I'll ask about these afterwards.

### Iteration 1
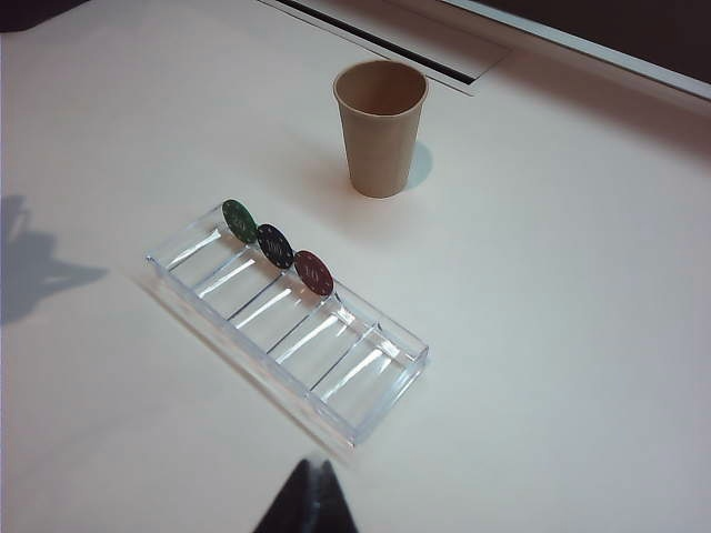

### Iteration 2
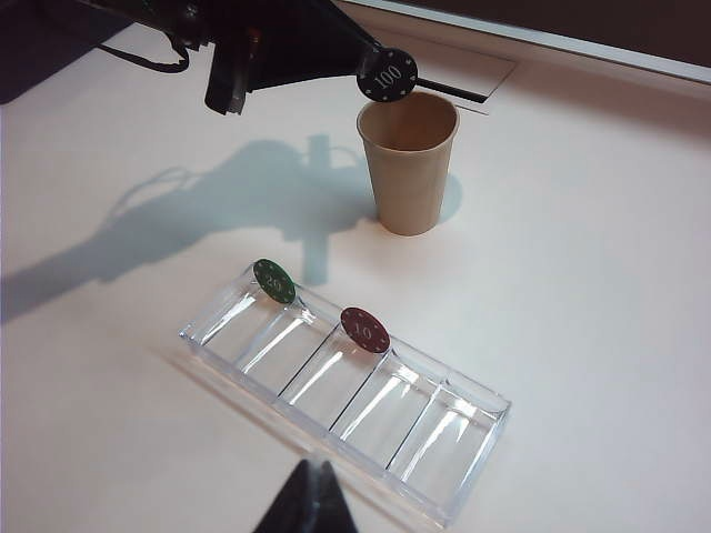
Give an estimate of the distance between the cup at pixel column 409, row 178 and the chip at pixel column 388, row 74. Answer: Approximately 7.3 centimetres.
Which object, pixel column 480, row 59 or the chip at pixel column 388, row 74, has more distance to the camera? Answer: Pixel column 480, row 59.
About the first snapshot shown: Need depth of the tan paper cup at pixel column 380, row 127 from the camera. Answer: Approximately 37.4 centimetres.
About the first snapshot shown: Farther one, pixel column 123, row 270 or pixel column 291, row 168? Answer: Pixel column 291, row 168.
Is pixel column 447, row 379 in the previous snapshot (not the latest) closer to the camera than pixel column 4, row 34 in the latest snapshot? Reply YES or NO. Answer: YES.
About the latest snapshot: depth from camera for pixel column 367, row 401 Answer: Approximately 32.4 centimetres.
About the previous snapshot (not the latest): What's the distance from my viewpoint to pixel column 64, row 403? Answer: Approximately 33.1 centimetres.
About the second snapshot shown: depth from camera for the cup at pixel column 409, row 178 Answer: Approximately 35.9 centimetres.
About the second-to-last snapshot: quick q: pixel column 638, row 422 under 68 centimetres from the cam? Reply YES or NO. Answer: YES.
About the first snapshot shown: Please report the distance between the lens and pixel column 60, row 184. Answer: Approximately 45.8 centimetres.
